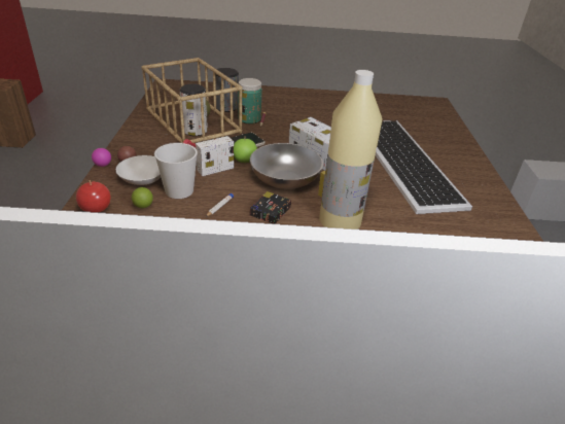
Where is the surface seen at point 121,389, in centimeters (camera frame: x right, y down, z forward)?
(-20.8, 23.0, 59.4)

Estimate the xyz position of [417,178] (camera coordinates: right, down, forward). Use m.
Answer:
(0.317, -0.079, 1.081)

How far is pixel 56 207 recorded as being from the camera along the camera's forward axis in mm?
2178

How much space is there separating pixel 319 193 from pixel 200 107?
40.4 cm

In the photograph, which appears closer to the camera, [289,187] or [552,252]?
[552,252]

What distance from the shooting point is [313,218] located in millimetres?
958

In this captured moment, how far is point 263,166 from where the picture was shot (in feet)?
3.575

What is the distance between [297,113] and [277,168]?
1.117ft

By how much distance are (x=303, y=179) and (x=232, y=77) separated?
0.479 m

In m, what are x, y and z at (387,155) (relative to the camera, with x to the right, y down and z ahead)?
(0.265, -0.142, 1.163)

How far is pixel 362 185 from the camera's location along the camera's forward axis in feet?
2.846

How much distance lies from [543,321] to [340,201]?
1.463 ft

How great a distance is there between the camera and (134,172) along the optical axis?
1.054m

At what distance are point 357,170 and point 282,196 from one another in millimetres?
230

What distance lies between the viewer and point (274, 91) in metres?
1.516

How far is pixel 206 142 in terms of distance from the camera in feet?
3.437

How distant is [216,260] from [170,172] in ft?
1.722

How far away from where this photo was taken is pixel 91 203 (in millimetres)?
894

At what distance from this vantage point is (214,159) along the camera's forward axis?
3.474 feet
